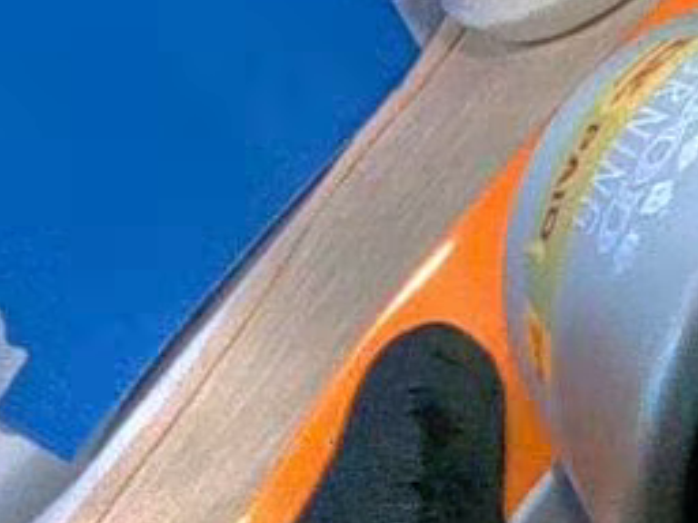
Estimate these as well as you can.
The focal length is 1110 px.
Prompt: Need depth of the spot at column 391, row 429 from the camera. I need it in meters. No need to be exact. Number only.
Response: 0.08

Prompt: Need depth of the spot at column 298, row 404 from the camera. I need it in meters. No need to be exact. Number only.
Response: 0.33

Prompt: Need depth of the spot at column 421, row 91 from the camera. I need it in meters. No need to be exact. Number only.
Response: 0.40

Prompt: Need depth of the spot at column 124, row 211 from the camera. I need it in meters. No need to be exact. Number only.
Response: 0.39

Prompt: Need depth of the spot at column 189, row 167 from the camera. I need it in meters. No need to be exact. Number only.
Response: 0.40

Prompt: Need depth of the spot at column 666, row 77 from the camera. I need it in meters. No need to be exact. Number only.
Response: 0.11

